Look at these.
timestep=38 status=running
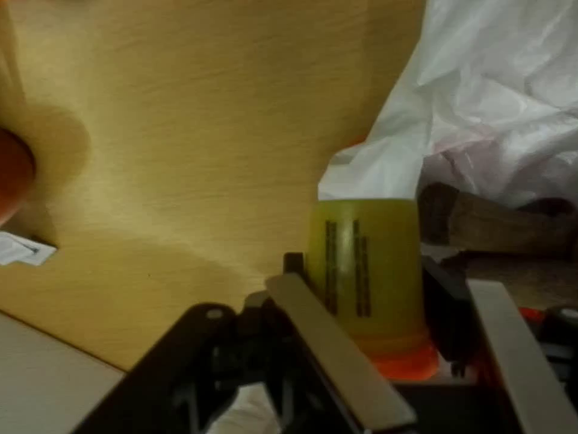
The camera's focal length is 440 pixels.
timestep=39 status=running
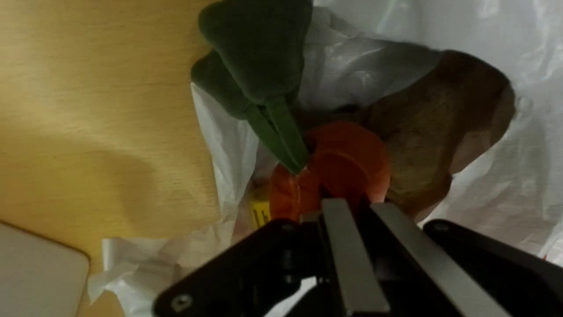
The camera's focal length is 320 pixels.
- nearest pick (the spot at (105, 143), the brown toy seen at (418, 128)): The brown toy seen at (418, 128).
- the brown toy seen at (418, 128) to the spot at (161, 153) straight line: 8.6 inches.
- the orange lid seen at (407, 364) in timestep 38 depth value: 4.9 inches.
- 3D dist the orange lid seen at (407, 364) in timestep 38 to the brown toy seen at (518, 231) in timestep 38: 4.8 inches.
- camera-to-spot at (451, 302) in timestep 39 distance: 3.0 inches.
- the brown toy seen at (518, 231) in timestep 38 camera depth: 8.4 inches.
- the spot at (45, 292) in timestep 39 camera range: 12.6 inches.
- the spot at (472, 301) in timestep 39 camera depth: 2.9 inches.
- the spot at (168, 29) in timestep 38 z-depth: 10.0 inches.
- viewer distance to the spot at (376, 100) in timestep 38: 9.7 inches.
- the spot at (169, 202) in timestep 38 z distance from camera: 12.1 inches.
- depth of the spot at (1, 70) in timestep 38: 11.4 inches.
